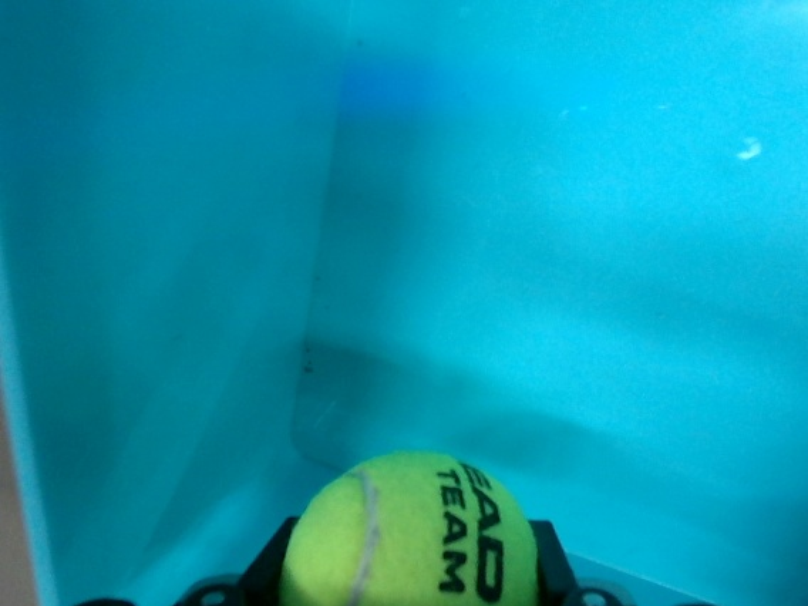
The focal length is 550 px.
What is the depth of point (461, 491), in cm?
12.8
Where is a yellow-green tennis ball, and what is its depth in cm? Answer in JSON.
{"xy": [408, 576], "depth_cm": 11.1}
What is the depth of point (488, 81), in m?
0.150
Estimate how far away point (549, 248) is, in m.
0.167
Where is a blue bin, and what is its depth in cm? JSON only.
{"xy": [579, 248], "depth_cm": 16.5}
